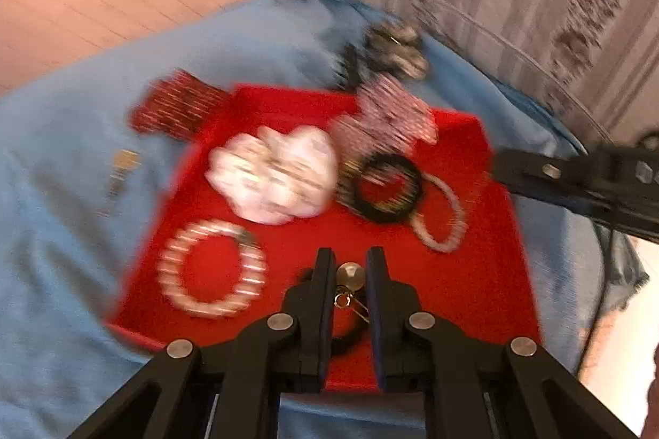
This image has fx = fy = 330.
| the white scrunchie width (real) (inches) | 3.5 |
